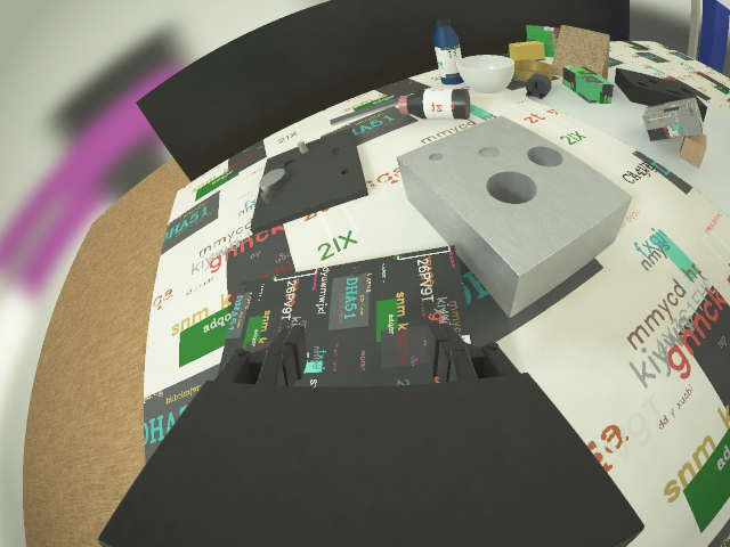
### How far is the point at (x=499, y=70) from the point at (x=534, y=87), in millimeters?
61

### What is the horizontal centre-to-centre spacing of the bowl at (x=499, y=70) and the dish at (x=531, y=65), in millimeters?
119

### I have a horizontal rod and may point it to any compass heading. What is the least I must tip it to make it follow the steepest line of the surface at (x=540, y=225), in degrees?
0

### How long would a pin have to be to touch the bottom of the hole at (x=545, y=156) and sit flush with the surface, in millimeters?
17

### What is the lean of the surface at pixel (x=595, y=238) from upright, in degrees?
0

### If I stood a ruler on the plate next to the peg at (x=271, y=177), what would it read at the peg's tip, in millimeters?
12

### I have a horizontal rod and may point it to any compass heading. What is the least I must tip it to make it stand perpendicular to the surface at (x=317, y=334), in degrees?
90

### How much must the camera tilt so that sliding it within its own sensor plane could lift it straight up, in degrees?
49

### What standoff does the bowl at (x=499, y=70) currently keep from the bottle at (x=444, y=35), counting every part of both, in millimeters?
8

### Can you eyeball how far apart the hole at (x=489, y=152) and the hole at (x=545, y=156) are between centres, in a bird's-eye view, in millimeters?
50

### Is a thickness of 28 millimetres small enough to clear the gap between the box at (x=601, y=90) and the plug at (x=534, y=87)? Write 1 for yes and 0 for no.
1

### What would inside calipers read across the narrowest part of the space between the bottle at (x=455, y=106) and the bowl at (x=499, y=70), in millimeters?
64

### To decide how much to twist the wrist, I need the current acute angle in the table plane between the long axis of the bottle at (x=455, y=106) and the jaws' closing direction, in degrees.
26

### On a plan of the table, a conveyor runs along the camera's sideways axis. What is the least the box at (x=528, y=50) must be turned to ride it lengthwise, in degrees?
16

